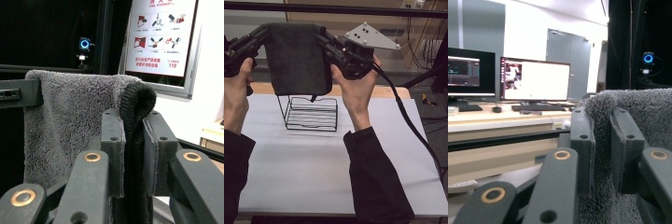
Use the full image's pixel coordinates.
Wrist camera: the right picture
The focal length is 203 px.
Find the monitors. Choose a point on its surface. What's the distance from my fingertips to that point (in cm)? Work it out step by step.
Where the fingertips would meet: at (595, 125), depth ≈ 11.4 cm
Monitors: at (534, 79), depth ≈ 177.8 cm
Forward = object depth - fingertip depth = 177.8 - 11.4 = 166.4 cm
Right of the fingertips ≈ -39.3 cm
Down from the fingertips ≈ -29.1 cm
Distance = √(forward² + right² + down²) = √(166.4² + (-39.3)² + (-29.1)²) = 173.4 cm
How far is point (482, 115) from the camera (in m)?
1.36
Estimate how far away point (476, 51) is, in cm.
152.8
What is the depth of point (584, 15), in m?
4.37
